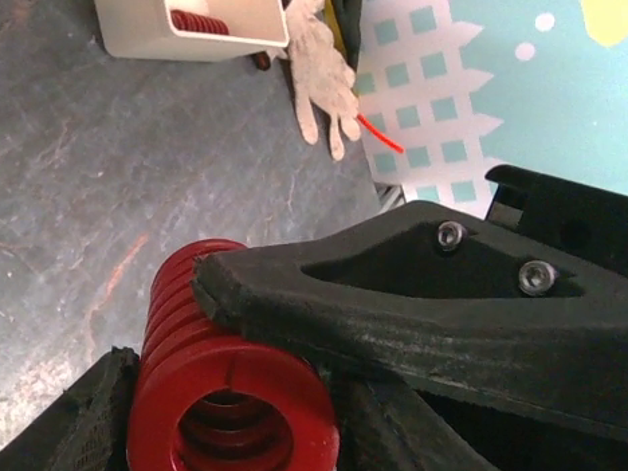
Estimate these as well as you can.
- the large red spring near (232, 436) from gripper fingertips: 7 millimetres.
